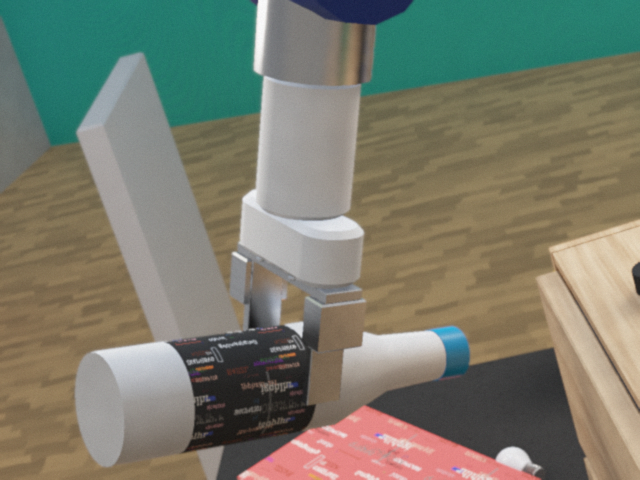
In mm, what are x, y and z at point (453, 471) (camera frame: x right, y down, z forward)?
(102, 177, 1237)

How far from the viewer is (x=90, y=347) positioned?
3820 millimetres

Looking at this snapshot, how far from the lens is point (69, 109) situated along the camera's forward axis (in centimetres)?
525.1

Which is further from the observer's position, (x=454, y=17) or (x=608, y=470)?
(x=454, y=17)

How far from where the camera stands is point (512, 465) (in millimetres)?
1259

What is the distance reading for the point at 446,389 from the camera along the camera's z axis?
143.8 cm

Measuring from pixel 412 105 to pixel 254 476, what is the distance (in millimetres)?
3434

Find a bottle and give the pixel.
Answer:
[239, 388]

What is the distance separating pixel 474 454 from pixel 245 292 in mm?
404

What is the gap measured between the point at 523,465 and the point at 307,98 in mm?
521

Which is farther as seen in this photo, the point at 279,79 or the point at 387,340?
the point at 387,340

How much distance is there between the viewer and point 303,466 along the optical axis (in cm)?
130.8

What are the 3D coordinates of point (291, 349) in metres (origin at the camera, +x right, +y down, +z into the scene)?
(-0.015, 0.059, 0.874)

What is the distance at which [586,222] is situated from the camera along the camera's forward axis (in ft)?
11.974

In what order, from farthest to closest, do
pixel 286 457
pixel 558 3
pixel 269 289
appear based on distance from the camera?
pixel 558 3 → pixel 286 457 → pixel 269 289

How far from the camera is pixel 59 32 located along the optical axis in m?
5.124

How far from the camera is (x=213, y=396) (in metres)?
0.841

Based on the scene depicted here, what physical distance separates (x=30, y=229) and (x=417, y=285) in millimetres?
1506
